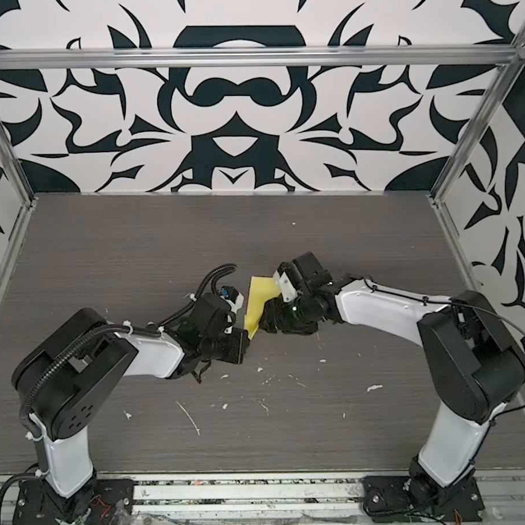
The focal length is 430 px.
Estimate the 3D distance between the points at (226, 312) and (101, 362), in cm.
31.1
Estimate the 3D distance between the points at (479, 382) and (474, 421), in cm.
5.2
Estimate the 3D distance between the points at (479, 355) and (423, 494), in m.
0.286
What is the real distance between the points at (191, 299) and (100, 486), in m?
0.368
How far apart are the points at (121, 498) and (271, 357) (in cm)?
38.8
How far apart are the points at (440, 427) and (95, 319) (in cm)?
48.5
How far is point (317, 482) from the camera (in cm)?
78.9
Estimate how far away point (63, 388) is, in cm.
47.9
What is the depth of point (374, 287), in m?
0.649
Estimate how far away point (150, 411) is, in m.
0.861
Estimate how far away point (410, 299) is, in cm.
58.6
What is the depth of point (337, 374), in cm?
90.6
